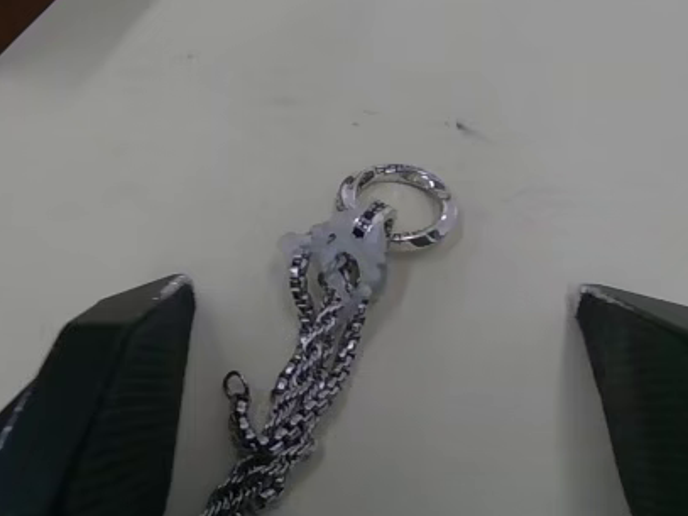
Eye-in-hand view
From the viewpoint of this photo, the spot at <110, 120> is 12cm away.
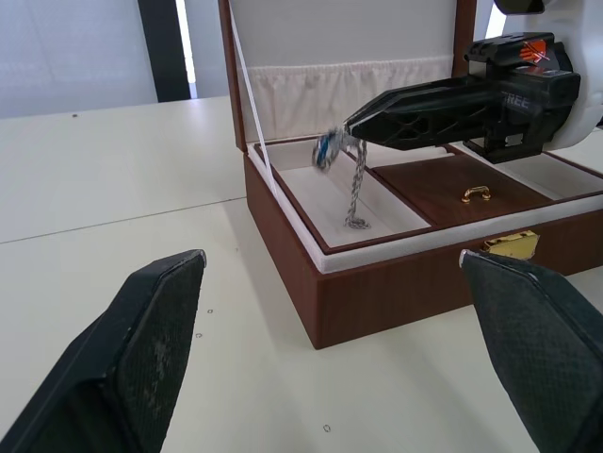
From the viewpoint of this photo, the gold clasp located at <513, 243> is 20cm away.
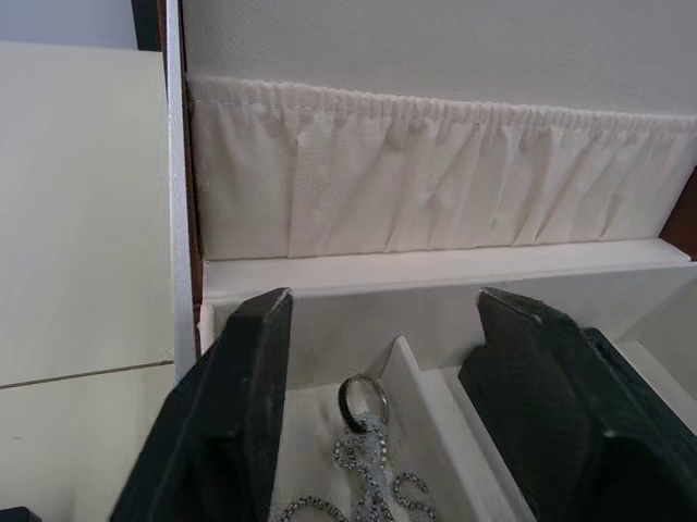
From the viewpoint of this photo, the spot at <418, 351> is 17cm away.
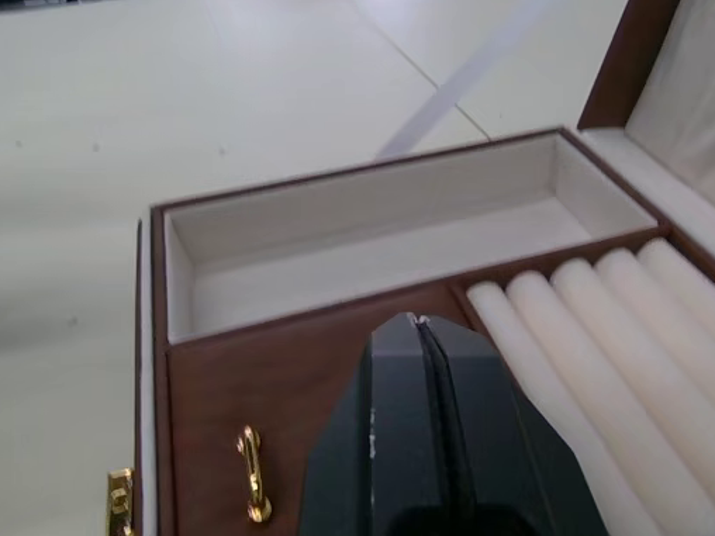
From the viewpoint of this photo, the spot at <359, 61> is 41cm away.
